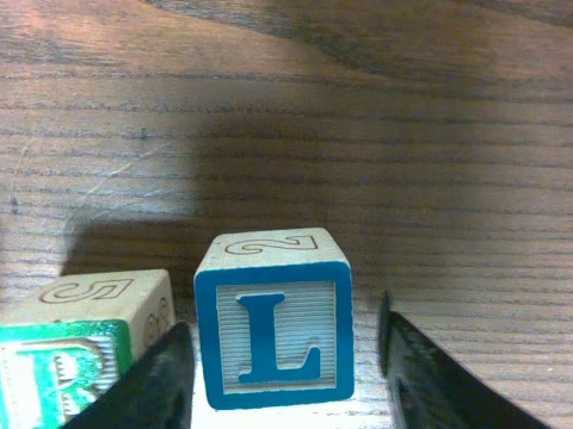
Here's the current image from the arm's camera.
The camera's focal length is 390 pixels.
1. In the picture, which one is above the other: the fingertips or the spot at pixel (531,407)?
In the picture, the fingertips are above the spot at pixel (531,407).
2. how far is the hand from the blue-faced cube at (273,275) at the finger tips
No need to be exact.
Around 0.03 metres, I'd say.
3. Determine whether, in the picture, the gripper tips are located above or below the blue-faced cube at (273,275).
The gripper tips appear below the blue-faced cube at (273,275) in the picture.
